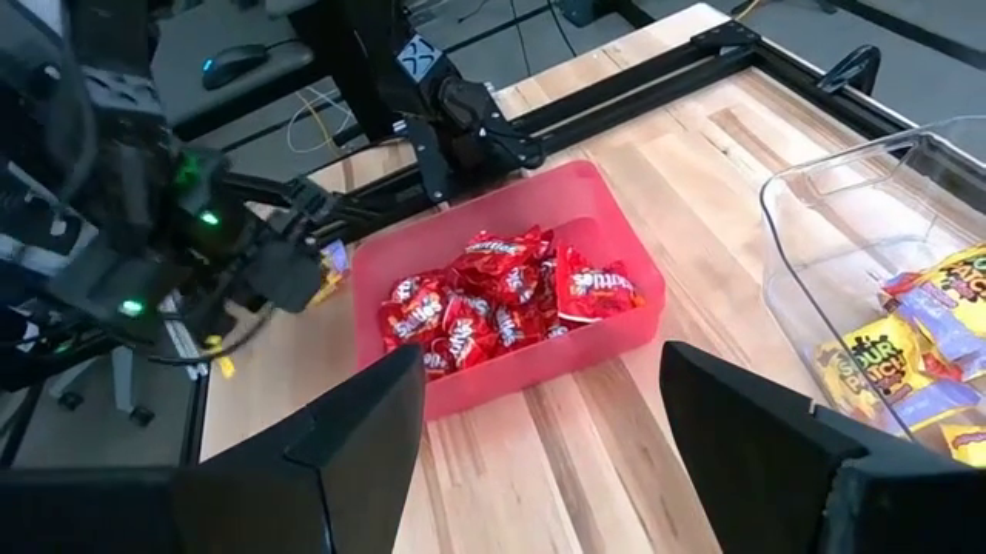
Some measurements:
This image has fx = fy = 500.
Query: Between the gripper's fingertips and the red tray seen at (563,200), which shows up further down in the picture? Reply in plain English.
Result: In the picture, the gripper's fingertips appear further down.
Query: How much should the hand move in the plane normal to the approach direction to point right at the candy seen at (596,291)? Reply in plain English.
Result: The sideways and vertical offset from the gripper's axis to the candy seen at (596,291) is 2.7 inches to the right and 4.2 inches down.
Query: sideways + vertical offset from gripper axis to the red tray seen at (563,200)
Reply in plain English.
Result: It's 2.0 inches to the right and 2.0 inches down in the gripper's frame.
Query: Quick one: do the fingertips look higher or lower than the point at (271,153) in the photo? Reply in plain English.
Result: The fingertips are lower in the photo.
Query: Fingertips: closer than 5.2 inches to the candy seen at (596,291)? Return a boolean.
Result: false
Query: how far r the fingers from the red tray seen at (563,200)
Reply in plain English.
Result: 16.4 inches, roughly.
